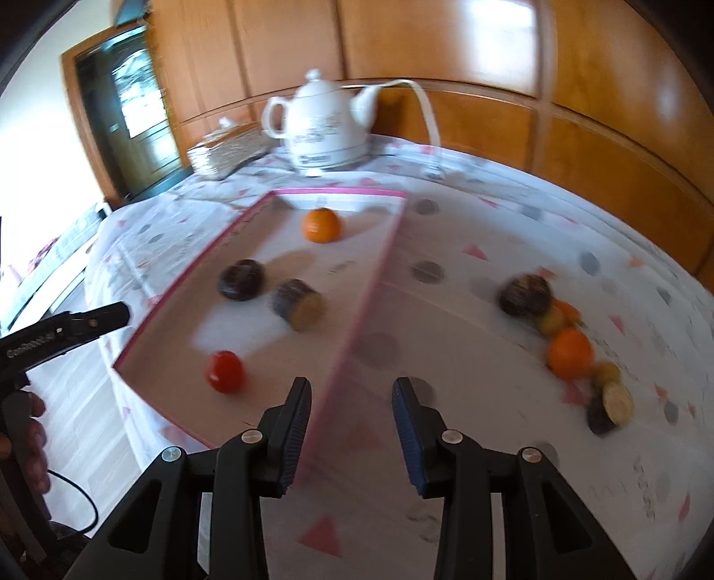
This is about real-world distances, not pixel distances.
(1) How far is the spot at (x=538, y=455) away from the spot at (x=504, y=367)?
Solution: The distance is about 12.6 centimeters.
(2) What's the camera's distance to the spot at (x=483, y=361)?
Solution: 17.9 centimeters, roughly.
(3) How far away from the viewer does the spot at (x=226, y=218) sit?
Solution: About 36.4 centimeters.
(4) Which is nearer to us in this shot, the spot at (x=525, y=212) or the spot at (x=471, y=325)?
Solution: Looks like the spot at (x=471, y=325).
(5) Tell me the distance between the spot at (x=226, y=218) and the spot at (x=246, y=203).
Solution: Just about 4.2 centimeters.
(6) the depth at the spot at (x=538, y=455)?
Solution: 6.0 centimeters from the camera.
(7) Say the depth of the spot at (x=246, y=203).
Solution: Close to 38.3 centimeters.
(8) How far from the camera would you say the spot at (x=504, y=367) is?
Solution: Somewhere near 17.4 centimeters.
